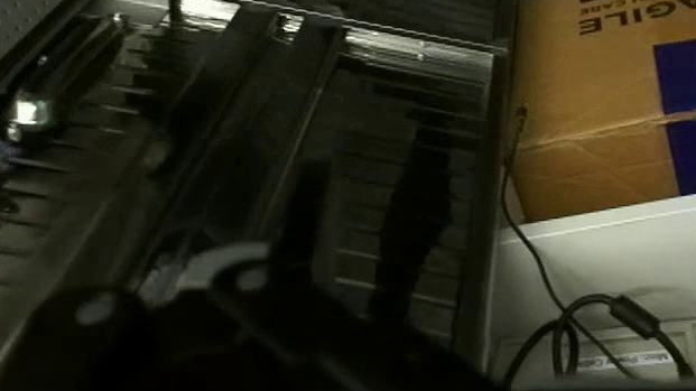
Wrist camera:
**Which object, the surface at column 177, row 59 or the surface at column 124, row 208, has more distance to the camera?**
the surface at column 177, row 59

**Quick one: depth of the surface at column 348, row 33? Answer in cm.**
86.6 centimeters

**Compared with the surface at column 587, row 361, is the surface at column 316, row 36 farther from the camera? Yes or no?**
yes

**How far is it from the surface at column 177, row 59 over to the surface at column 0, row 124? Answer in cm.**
17.8 centimeters

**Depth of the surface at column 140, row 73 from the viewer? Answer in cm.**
79.6 centimeters

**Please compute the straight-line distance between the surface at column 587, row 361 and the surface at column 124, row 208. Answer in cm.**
37.1 centimeters

